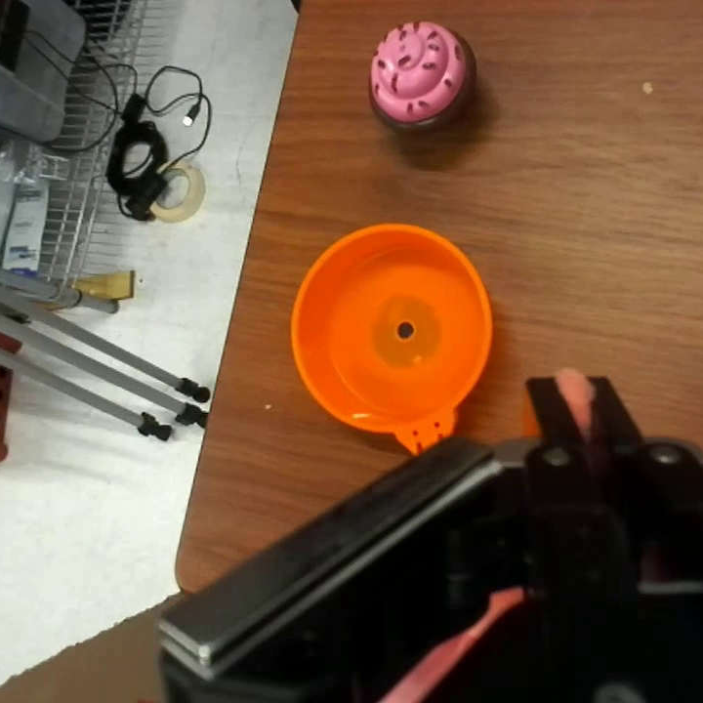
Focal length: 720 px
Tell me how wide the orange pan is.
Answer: 8.8 centimetres
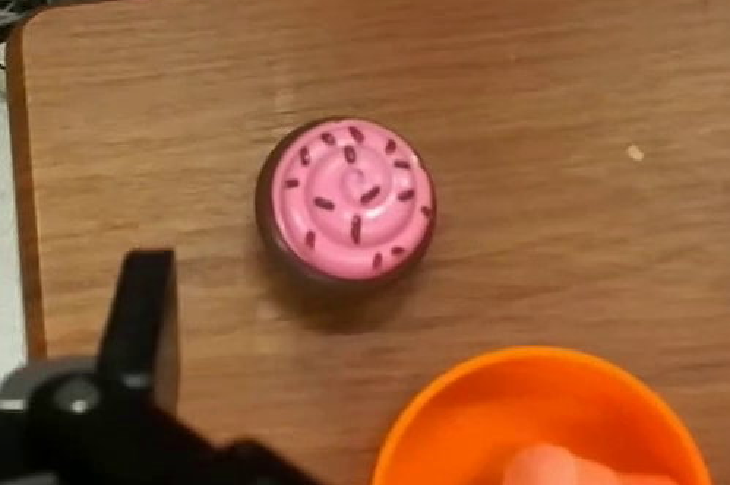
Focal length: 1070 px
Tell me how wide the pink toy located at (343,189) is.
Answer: 4.9 centimetres
